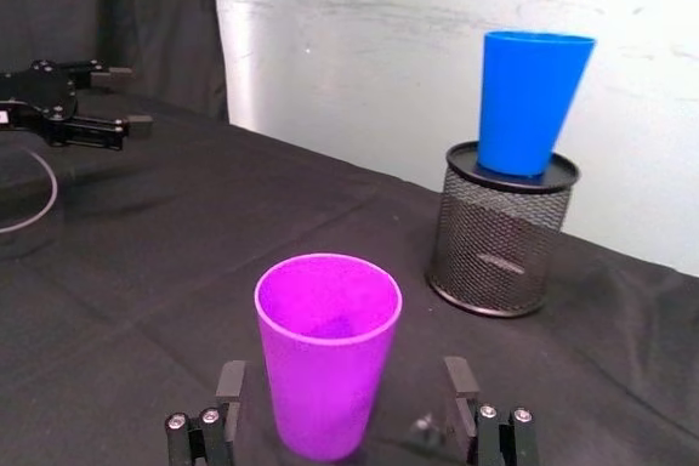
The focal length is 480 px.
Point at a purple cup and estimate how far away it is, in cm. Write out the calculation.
Pixel: (328, 307)
Edges: (285, 444), (341, 255)
Apparent size = √((341 − 285)² + (444 − 255)²) = 197 px
Actual size ≈ 9.3 cm
Distance = focal length × actual size / apparent size = 480 × 9.3 / 197 = 22.7 cm
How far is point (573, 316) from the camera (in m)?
0.328
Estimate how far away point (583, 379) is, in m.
0.276
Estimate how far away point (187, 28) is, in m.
0.943
